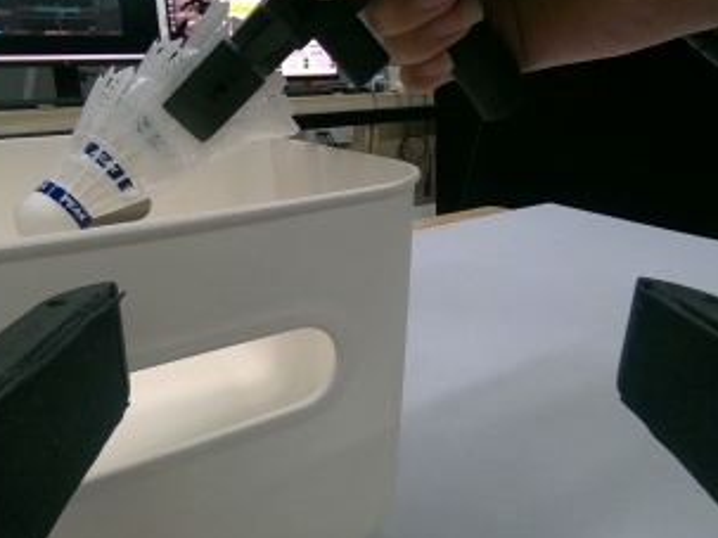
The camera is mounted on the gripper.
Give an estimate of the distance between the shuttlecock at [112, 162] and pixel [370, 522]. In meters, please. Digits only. 0.180
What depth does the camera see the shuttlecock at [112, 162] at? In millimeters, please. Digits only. 209
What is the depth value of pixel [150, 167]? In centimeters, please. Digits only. 21.6
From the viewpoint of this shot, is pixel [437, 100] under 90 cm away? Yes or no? no
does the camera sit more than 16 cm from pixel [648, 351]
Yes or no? no
